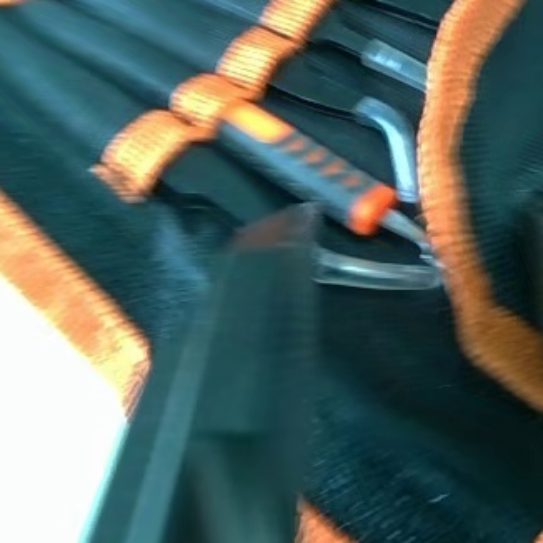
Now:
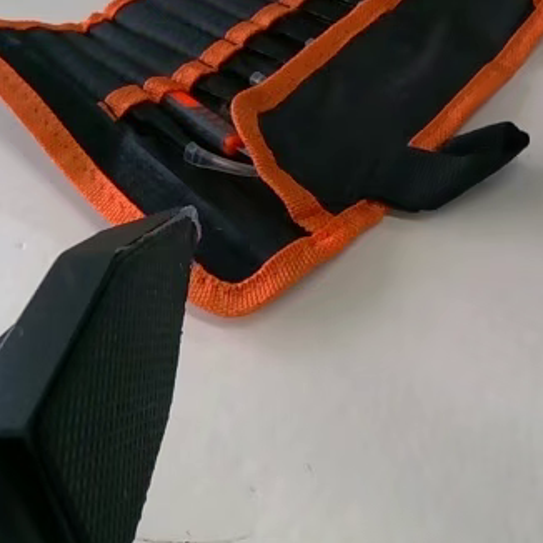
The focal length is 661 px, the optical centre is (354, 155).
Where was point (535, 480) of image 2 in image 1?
out of view
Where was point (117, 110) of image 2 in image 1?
[134, 178]
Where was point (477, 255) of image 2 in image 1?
out of view
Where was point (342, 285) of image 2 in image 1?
out of view
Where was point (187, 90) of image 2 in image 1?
[258, 99]
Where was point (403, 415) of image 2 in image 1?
out of view
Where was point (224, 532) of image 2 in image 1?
out of view
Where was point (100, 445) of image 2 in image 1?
on the gripper
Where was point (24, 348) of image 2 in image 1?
on the gripper
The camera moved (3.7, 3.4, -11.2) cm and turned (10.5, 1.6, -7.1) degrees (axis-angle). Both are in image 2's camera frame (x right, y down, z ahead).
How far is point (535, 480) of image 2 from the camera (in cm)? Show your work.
In image 1: out of view, so can't triangulate
Depth ≈ 14.2 cm
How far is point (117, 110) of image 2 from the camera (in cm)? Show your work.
In image 1: (134, 178)
Lens distortion: small
Corrected for the turn = (134, 178) rotated by (-10.5, -1.6, 7.1) degrees = (100, 272)
Shift in y = 272 − 110 = 162 px
Pixels from centre = 272 − 155 = 117 px
Depth = (focal length × move down − pixels from centre × move ahead) ÷ shift = (661 × 3.4 − 117 × (-11.2)) ÷ 162 = (2247.4 − (-1310.4)) ÷ 162 = 3557.8 ÷ 162 = 22.0 cm
